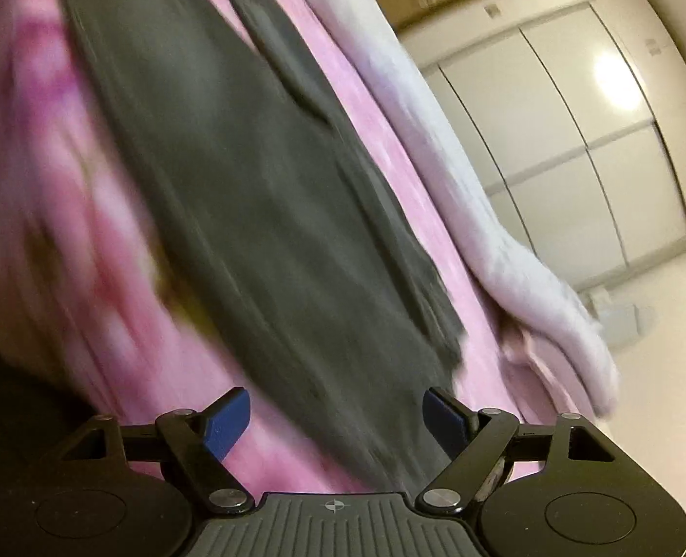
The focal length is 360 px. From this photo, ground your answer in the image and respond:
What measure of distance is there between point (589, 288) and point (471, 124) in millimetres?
1212

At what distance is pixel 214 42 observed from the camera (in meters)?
0.297

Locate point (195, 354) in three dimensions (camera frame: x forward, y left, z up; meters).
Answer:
(0.169, 0.074, -0.037)

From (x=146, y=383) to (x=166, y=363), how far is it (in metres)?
0.015

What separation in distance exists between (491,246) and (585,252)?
4.787 ft

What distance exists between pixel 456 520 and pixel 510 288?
917mm

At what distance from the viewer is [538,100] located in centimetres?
168.5

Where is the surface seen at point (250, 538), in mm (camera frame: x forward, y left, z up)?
(44, 14, -39)

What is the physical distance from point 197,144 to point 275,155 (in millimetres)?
75

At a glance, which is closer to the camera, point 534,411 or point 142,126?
point 142,126

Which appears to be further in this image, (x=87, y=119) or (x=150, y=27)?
(x=150, y=27)

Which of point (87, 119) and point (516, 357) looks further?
point (516, 357)

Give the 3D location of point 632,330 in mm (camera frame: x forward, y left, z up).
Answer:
(1370, -1441, -222)

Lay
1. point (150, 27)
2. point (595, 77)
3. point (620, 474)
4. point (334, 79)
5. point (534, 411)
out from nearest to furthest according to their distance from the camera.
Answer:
1. point (620, 474)
2. point (150, 27)
3. point (334, 79)
4. point (534, 411)
5. point (595, 77)

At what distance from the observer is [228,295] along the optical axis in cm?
19.2

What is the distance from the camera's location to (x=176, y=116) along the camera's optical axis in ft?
0.704

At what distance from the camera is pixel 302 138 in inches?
12.59

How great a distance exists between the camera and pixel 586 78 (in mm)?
1521

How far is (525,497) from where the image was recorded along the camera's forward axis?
5.1 cm

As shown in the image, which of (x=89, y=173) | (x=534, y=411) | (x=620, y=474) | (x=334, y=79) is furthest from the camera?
(x=534, y=411)

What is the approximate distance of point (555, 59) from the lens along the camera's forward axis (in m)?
1.558

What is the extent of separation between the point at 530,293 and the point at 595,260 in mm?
1428

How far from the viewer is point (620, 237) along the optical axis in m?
1.719
